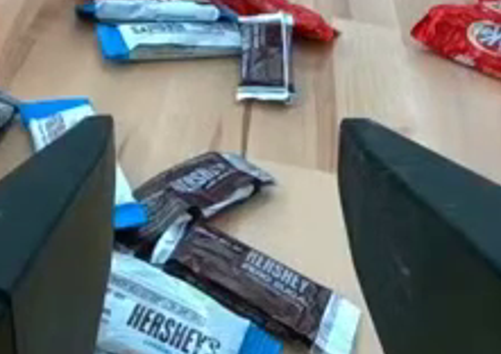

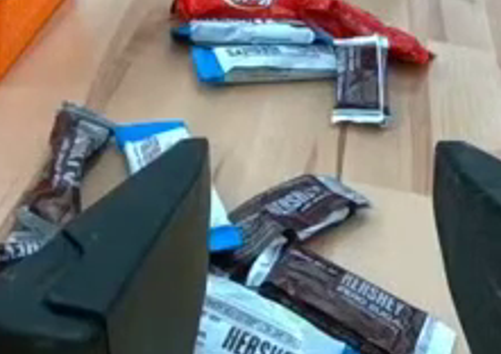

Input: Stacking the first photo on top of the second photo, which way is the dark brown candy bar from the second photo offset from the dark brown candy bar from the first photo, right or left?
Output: Right
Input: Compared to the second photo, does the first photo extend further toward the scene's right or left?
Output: Right
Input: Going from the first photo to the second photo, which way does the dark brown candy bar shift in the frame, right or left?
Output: Right
